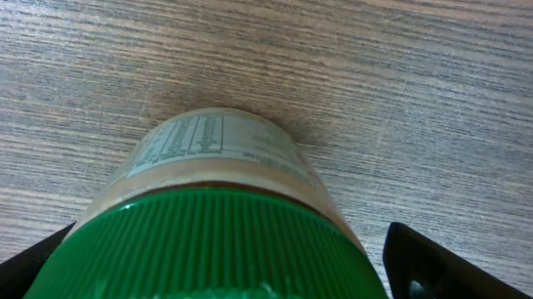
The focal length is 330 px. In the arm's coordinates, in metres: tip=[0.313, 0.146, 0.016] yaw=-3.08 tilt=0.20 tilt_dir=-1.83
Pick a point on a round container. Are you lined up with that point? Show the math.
Round container: at (212, 224)
Spot straight below the gripper: (234, 193)
Gap right in the picture ≈ -0.006 m
Gap up in the picture ≈ 0.026 m (measured parallel to the ground, though from here the point appears below the landing spot)
Picture right, in the arm's axes = (cos(yaw), sin(yaw)) = (cos(-3.08), sin(-3.08)) = (-0.998, -0.062)
Picture up, in the arm's axes = (-sin(yaw), cos(yaw)) = (0.062, -0.998)
Move = gap right * picture right + gap up * picture up = -0.006 * (-0.998, -0.062) + 0.026 * (0.062, -0.998) = (0.008, -0.026) m
Goal = tip + move = (0.313, 0.146) + (0.008, -0.026) = (0.321, 0.120) m
Length of the move = sqrt(0.008^2 + (-0.026)^2) = 0.027 m
Lined up (within 0.02 m)? 0.027 >= 0.02, so no
